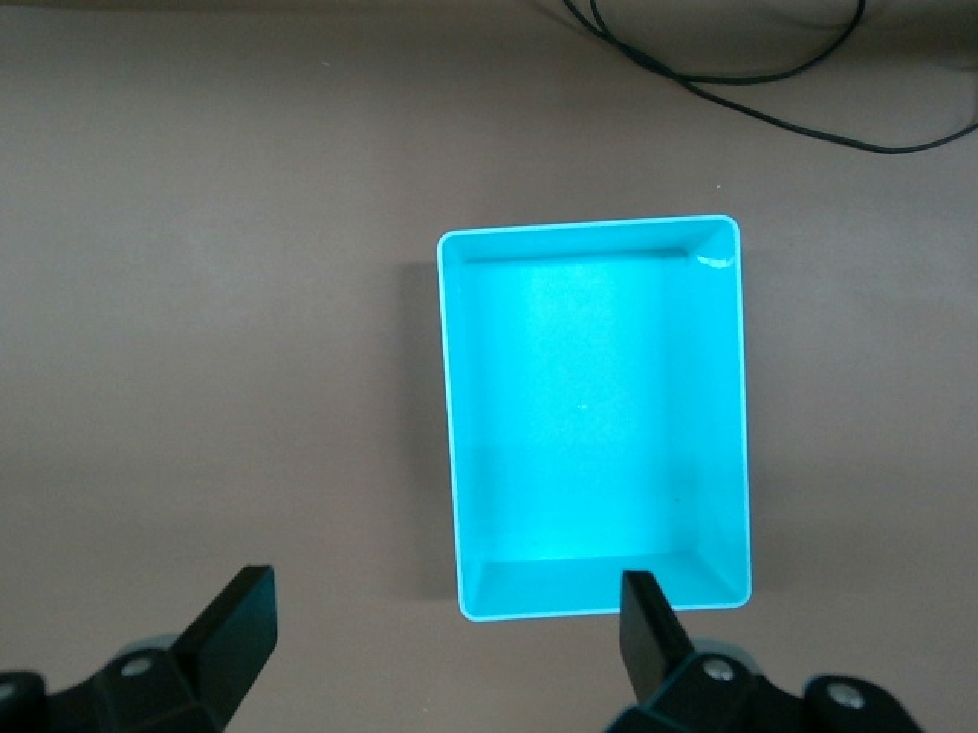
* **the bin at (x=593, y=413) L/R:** right
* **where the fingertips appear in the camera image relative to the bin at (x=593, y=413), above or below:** below
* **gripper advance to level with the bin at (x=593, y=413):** 40.5 centimeters
